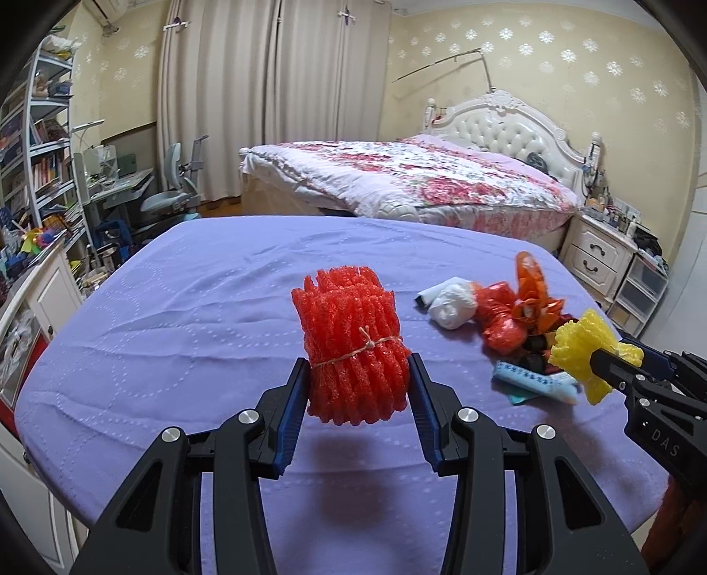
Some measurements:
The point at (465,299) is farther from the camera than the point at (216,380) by 1.9 inches.
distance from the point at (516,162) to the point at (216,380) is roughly 84.7 inches
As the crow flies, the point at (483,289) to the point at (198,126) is 108.4 inches.
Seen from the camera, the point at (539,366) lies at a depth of 7.7 inches.
